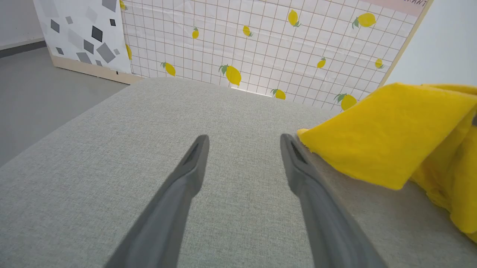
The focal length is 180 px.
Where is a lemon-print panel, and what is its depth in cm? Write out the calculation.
Pixel: (261, 48)
Edges: (132, 55), (399, 55)
Size in the image = 399 - 132 = 267 px
Physical size ≈ 124.3 cm
Depth = focal length · physical size / size in the image = 180 · 124.3 / 267 = 83.8 cm
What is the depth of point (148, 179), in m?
0.205
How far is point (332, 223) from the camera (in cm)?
6.2
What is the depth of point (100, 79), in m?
1.068
